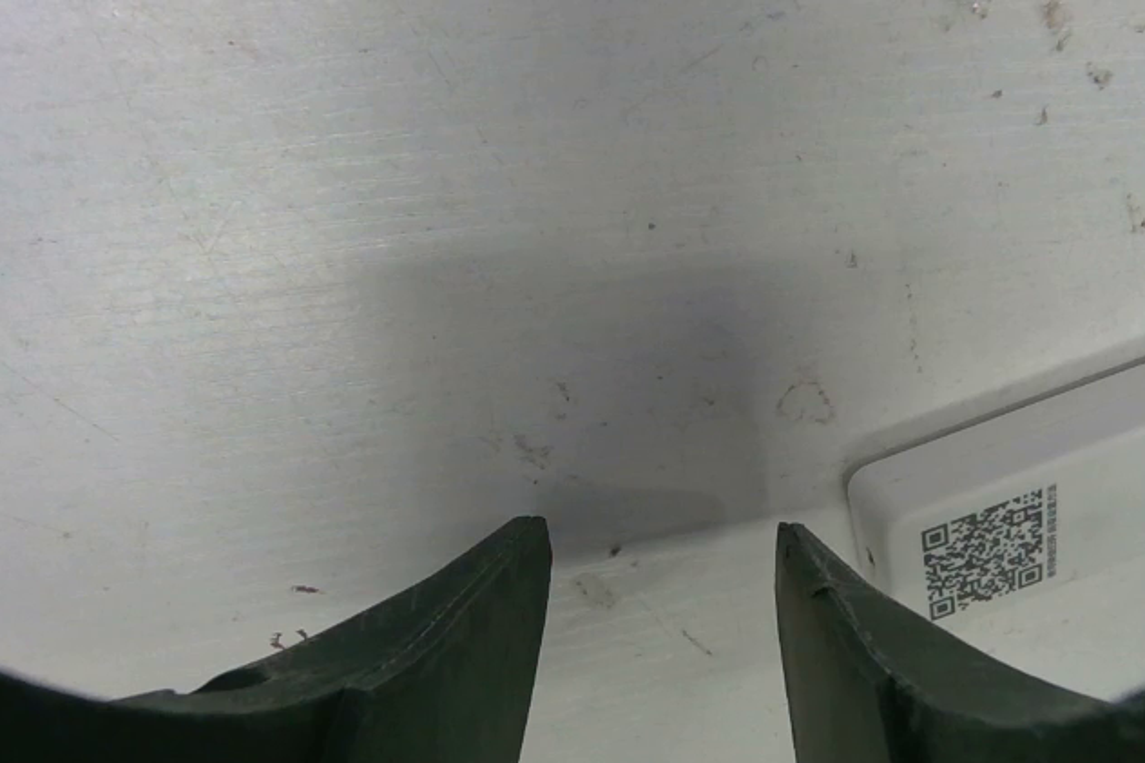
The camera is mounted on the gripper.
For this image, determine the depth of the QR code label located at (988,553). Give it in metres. 0.155m
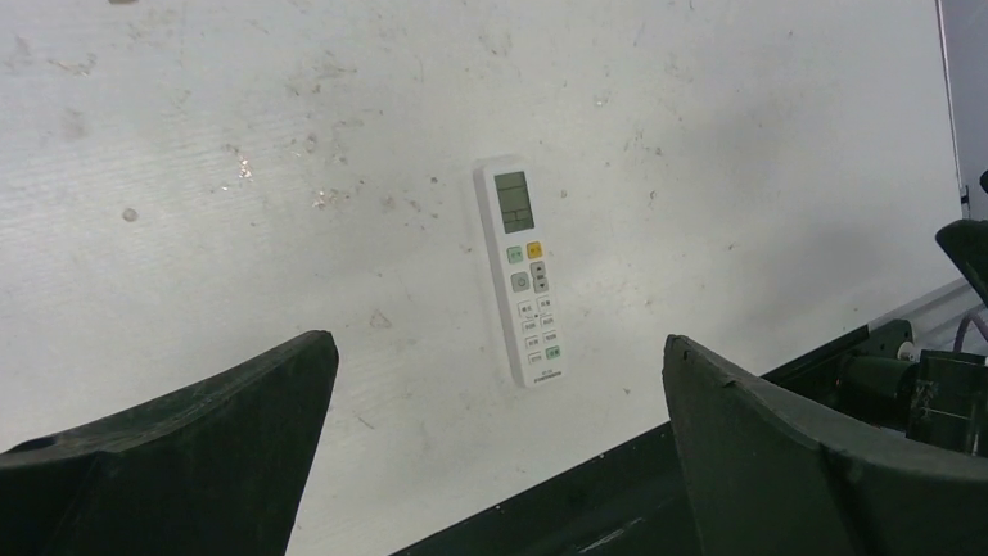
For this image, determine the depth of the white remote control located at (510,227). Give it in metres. 0.363m
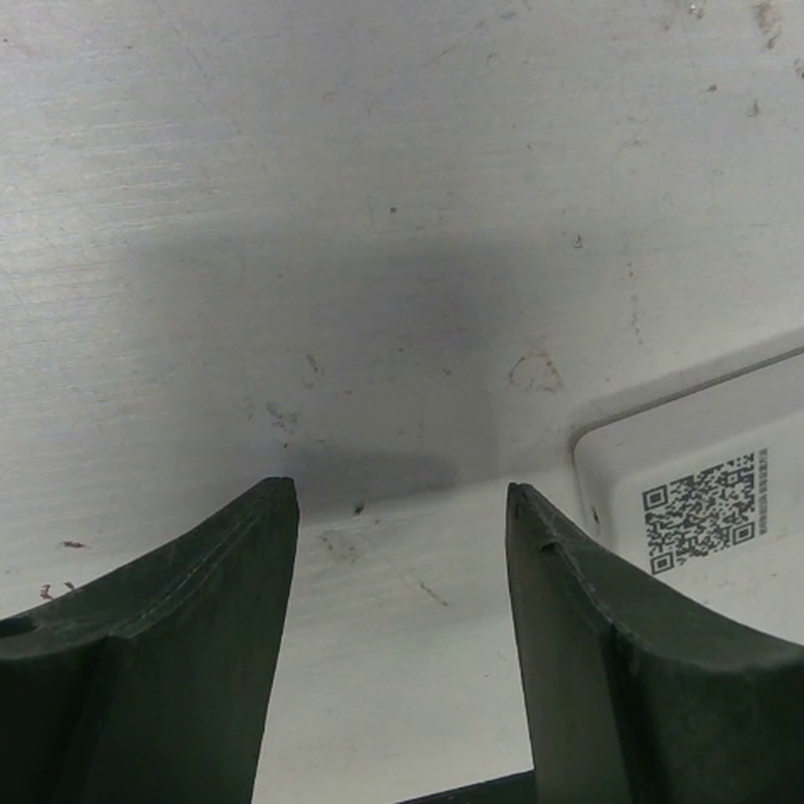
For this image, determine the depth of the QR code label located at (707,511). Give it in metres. 0.155m
